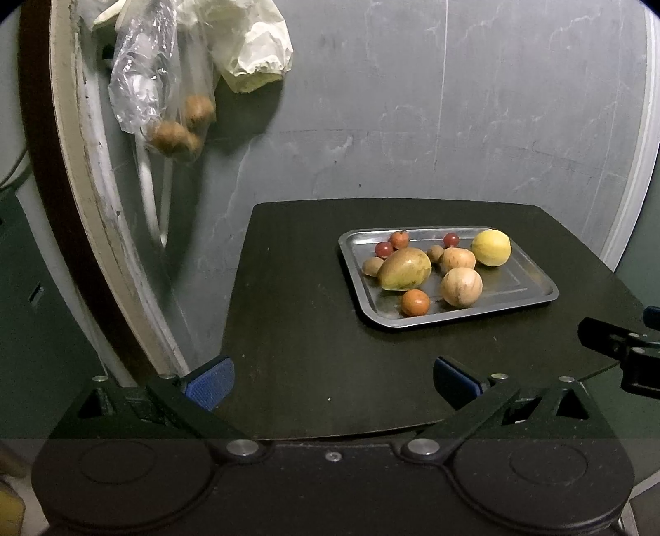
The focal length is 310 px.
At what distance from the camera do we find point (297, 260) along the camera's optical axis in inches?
16.43

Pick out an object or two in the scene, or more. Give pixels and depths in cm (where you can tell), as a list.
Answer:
- clear plastic bag (164,102)
- green-yellow mango (404,269): 34.2 cm
- dark table (297,330): 32.3 cm
- steel tray (531,291): 37.3 cm
- yellow lemon (491,247): 38.8 cm

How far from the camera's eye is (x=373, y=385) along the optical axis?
10.69 inches

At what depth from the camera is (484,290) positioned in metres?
0.375

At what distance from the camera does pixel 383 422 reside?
243 mm

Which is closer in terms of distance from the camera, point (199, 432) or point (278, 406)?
point (199, 432)

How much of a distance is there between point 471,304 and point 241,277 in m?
0.287

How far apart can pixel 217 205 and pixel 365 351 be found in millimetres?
428

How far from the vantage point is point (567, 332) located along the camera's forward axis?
314 mm

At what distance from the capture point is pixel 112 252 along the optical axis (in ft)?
1.461

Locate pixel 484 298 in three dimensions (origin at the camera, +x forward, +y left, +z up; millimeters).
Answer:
(362, -186, -15)

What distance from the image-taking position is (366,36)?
0.394 metres

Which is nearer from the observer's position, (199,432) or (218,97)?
(199,432)

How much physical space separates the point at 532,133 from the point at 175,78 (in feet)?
2.194

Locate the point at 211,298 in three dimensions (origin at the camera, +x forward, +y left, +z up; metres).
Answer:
(0.695, 0.299, -0.028)

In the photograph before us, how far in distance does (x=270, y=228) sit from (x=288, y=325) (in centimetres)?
21.5

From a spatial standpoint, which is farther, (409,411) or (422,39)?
(422,39)

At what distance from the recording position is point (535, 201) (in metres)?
0.612
